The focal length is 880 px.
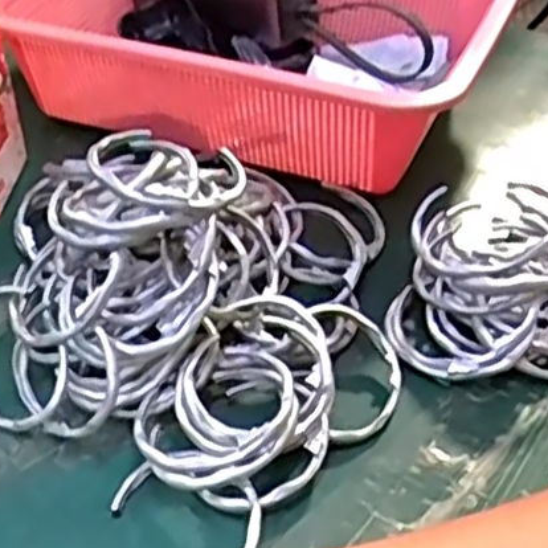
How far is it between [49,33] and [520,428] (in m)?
0.34

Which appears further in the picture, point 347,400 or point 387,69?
point 387,69

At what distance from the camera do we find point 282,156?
1.685 ft

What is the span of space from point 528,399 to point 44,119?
349mm

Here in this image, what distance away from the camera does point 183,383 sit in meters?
0.37

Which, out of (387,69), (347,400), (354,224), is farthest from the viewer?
(387,69)

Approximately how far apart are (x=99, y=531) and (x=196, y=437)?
5.5cm

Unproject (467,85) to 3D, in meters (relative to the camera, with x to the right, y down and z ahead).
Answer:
(0.099, -0.096, 0.463)

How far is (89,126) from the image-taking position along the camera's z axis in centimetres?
55.0

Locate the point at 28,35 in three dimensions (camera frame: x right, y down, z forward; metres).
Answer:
(-0.144, -0.140, 0.513)

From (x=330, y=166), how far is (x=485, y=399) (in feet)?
0.55

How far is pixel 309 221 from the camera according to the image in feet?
1.52

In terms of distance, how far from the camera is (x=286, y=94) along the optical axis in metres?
0.47

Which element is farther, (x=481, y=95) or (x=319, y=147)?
(x=481, y=95)

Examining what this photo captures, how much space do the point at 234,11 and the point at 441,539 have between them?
389 millimetres

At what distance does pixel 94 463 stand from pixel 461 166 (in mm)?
296

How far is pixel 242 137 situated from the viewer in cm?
51.1

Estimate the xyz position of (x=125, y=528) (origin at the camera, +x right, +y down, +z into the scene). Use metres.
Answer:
(-0.059, 0.101, 0.341)

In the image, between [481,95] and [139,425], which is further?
[481,95]

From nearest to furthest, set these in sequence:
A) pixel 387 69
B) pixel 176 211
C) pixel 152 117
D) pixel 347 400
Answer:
pixel 176 211 < pixel 347 400 < pixel 152 117 < pixel 387 69

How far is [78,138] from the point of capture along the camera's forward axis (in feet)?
1.85

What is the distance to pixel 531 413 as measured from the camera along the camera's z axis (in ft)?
1.29

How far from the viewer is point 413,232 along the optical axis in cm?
45.0
